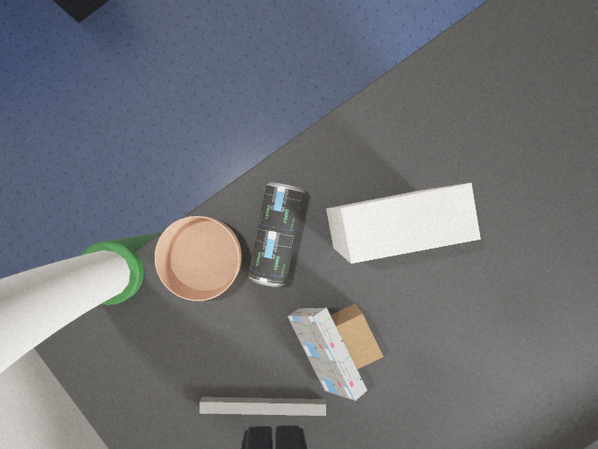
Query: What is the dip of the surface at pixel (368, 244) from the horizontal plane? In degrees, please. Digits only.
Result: 0
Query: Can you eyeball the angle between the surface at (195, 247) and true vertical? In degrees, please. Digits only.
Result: 90
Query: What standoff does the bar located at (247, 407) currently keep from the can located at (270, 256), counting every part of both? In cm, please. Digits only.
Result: 17
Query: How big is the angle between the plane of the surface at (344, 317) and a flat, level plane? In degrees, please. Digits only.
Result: 89
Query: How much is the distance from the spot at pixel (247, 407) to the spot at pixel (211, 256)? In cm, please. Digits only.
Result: 22
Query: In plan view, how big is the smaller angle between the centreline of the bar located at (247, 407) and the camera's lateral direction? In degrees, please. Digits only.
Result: 1
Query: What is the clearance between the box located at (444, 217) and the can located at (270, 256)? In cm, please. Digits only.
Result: 4
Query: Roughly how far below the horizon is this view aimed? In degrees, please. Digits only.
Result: 88
